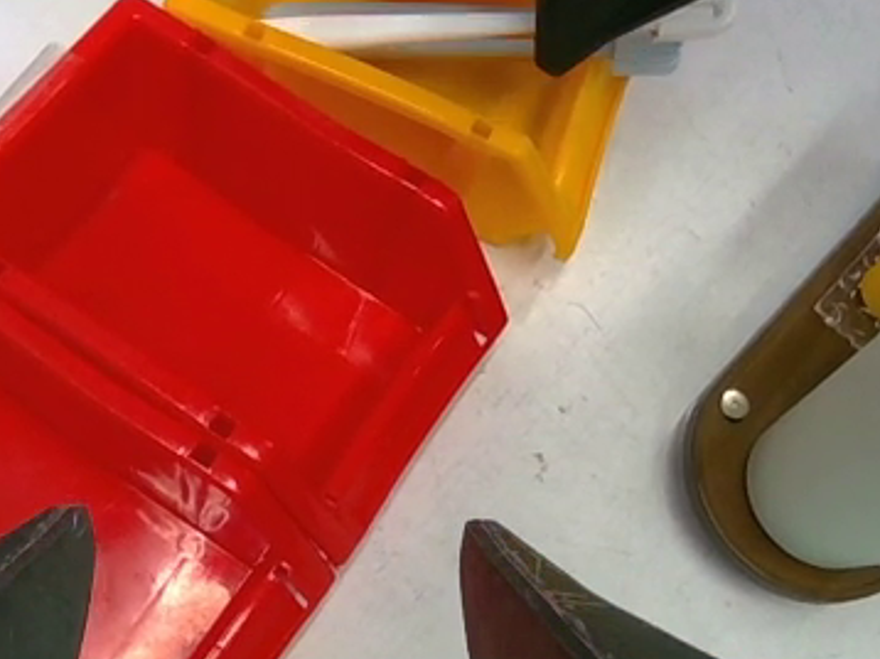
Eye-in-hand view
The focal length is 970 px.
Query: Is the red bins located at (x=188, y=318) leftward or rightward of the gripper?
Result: left
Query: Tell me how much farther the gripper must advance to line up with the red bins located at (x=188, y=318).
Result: about 19.7 cm
